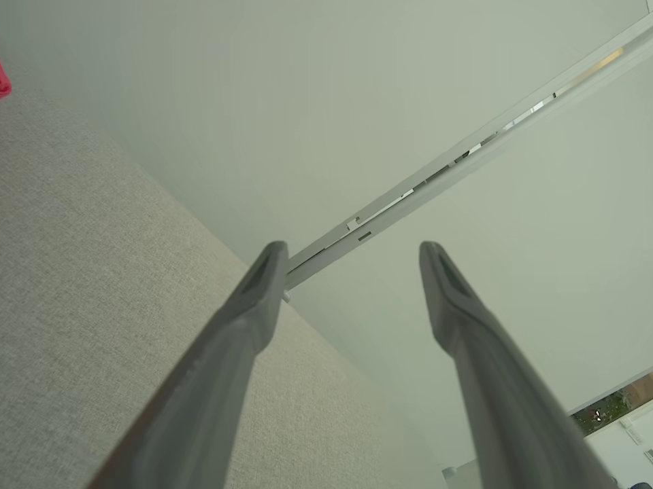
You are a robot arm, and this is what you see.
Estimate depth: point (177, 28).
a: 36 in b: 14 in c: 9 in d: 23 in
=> d
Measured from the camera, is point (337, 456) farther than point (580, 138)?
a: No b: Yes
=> a
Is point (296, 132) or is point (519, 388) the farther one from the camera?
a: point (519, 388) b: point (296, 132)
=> b
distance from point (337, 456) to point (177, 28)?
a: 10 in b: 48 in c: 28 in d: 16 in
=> c
